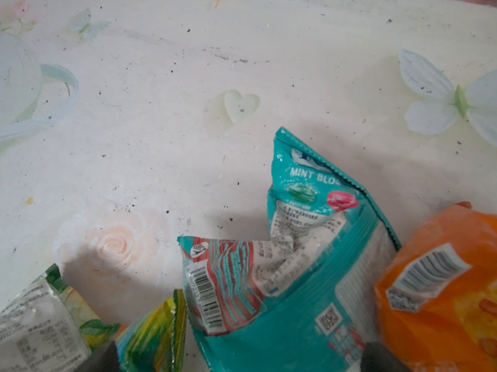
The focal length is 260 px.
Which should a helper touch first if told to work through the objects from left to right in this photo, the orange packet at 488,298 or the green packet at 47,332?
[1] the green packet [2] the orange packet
[1]
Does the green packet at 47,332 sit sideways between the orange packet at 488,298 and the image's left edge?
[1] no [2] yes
[2]
